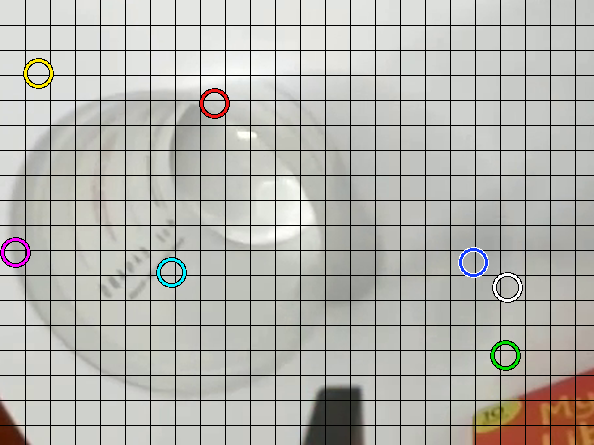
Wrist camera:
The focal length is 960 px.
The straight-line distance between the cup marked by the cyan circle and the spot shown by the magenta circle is 78 millimetres.
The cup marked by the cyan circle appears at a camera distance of 369 millimetres.
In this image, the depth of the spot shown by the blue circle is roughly 390 millimetres.
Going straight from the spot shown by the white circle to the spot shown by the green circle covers 31 millimetres.
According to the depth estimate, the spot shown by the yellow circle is 399 millimetres from the camera.
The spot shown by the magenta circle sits 301 millimetres from the camera.
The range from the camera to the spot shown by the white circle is 391 millimetres.
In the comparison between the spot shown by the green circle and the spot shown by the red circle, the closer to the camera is the spot shown by the red circle.
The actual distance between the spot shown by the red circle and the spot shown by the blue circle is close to 129 millimetres.
